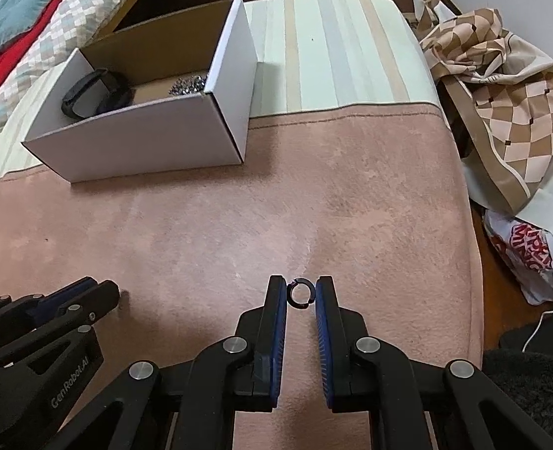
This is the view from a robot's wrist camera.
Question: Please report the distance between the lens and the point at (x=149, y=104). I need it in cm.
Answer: About 15.3 cm from the camera.

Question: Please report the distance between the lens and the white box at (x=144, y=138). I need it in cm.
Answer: About 18.2 cm from the camera.

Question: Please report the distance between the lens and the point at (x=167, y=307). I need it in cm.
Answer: About 18.1 cm from the camera.

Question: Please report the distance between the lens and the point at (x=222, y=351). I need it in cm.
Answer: About 7.7 cm from the camera.

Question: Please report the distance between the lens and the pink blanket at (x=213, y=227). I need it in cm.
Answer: About 19.6 cm from the camera.

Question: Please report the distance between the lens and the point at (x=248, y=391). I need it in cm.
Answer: About 6.8 cm from the camera.

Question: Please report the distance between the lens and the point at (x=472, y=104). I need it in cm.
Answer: Its depth is about 45.5 cm.

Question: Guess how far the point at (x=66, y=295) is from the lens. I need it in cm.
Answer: Roughly 15.1 cm.

